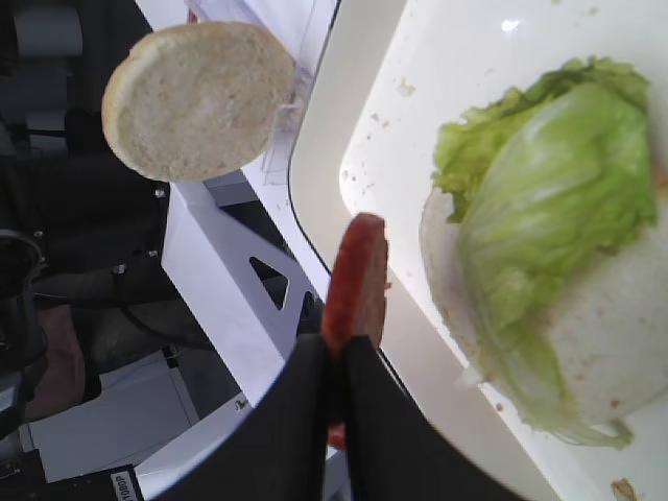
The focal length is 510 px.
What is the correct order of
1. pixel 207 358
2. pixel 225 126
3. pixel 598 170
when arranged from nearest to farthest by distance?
pixel 598 170 → pixel 225 126 → pixel 207 358

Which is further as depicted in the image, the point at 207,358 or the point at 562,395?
the point at 207,358

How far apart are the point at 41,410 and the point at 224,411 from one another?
89.1 cm

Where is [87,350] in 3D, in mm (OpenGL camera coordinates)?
(-583, -270, -1200)

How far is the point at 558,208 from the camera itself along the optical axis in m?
0.12

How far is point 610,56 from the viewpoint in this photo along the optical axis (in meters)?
0.14

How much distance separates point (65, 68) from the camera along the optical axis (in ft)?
10.97

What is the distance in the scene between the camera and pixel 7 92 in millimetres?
3323

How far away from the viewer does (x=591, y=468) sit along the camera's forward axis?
0.552 ft

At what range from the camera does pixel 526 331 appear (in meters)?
0.15

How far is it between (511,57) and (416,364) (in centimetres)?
12.0

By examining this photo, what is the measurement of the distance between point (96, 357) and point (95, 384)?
0.393 ft

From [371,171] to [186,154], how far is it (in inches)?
3.72

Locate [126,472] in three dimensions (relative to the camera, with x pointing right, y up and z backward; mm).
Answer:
(-169, -191, -414)

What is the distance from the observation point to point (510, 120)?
0.14 m

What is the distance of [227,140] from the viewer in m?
0.26

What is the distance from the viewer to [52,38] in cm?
328.3

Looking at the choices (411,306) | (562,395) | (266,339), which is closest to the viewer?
(562,395)

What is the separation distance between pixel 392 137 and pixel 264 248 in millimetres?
233

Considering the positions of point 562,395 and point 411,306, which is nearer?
point 562,395

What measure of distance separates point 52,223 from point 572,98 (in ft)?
1.17

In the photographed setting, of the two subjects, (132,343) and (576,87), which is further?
(132,343)

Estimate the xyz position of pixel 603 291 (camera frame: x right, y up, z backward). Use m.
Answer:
(0.072, -0.015, -0.138)
